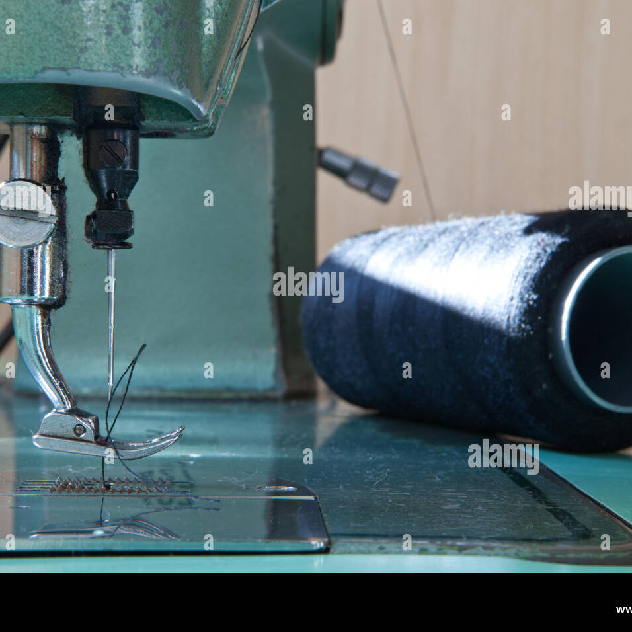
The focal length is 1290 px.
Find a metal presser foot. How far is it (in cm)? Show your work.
Location: (44, 289)
Opposite edges: (10, 129), (88, 454)
Size in the image = sqrt((88 - 10)^2 + (454 - 129)^2) = 334 px
Physical size ≈ 4.9 cm
Depth = focal length * physical size / size in the image = 1290 * 4.9 / 334 = 18.9 cm
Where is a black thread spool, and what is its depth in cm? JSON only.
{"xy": [515, 324], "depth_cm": 24.7}
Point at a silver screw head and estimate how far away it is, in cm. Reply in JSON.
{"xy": [20, 213], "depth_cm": 18.6}
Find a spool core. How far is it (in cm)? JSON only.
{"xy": [627, 329], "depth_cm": 27.3}
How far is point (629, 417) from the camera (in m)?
0.248
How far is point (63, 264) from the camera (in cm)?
19.1
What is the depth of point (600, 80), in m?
0.406
